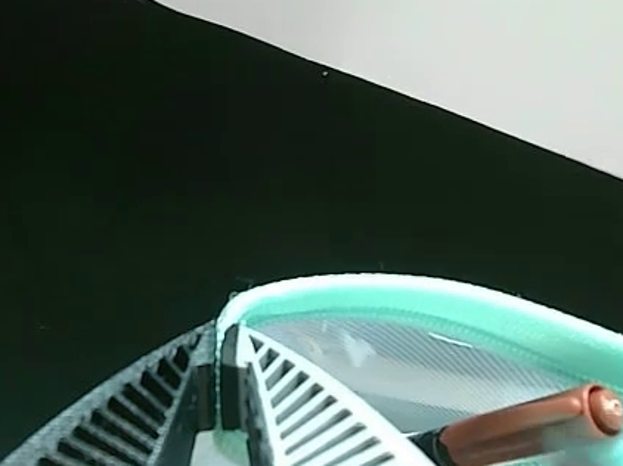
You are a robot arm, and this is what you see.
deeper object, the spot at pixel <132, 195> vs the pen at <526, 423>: the spot at pixel <132, 195>
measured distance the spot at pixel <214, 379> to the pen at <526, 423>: 7.8cm
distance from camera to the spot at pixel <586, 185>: 30.8cm
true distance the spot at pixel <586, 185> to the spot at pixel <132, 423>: 25.9cm
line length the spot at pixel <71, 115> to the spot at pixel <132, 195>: 3.6cm
